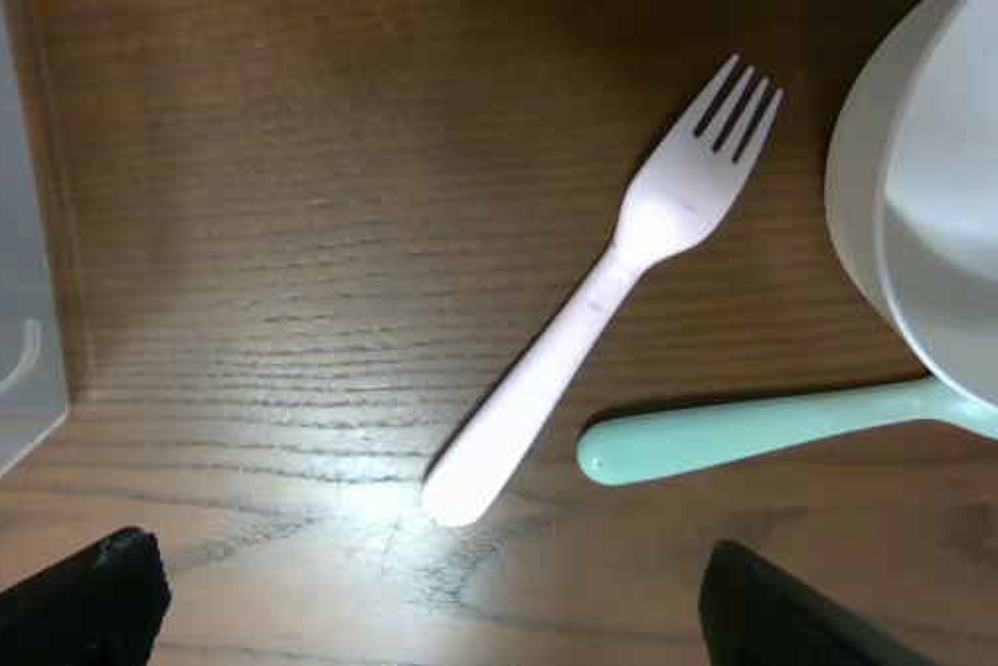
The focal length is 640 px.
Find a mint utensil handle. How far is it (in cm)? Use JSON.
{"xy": [655, 445], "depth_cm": 19.9}
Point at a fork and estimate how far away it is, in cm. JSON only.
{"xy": [690, 178], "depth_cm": 16.7}
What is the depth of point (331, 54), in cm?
17.4
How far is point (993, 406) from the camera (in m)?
0.143
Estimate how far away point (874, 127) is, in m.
0.141
